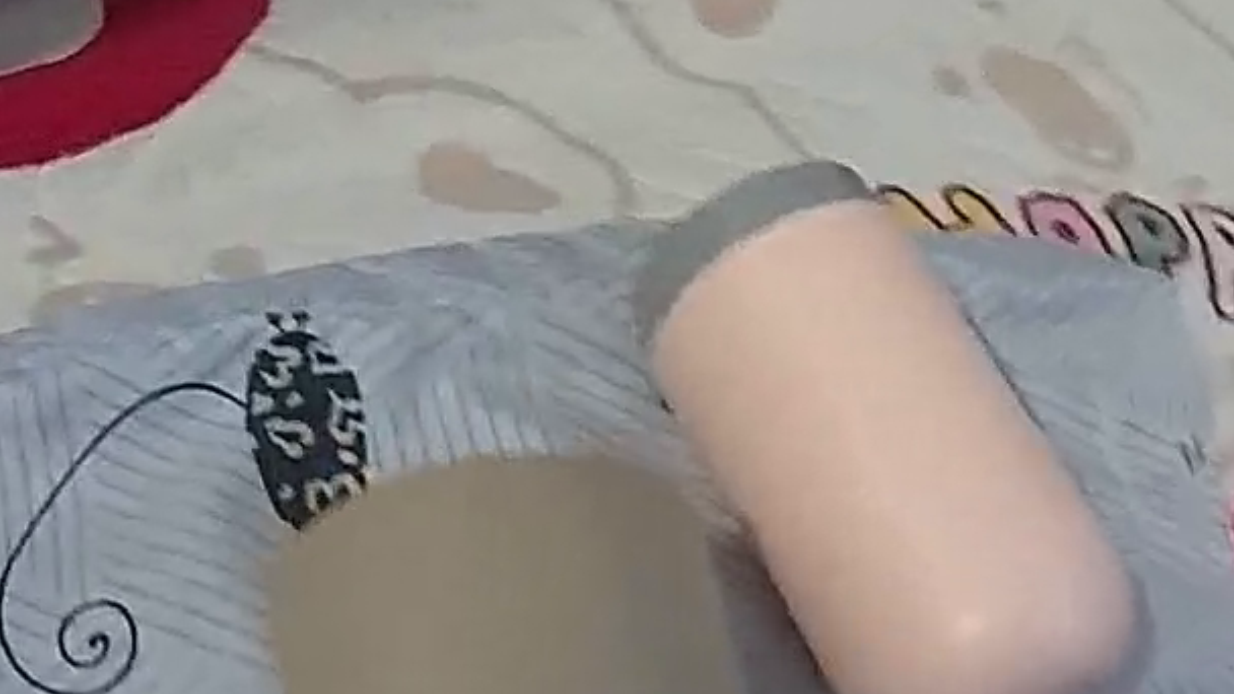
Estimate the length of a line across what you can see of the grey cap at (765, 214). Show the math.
Physical size: about 5.1 cm
Edge pixels: (631, 304), (841, 165)
Size in the image = sqrt((841 - 631)^2 + (304 - 165)^2) = 252 px
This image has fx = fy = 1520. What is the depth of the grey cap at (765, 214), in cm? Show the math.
Distance from the camera = focal length * physical size / size in the image = 1520 * 5.1 / 252 = 30.8 cm
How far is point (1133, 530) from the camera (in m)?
0.354
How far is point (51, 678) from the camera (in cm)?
27.5
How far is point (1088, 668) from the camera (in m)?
0.270
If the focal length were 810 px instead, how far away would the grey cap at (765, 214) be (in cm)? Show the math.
Distance from the camera = focal length * physical size / size in the image = 810 * 5.1 / 252 = 16.4 cm
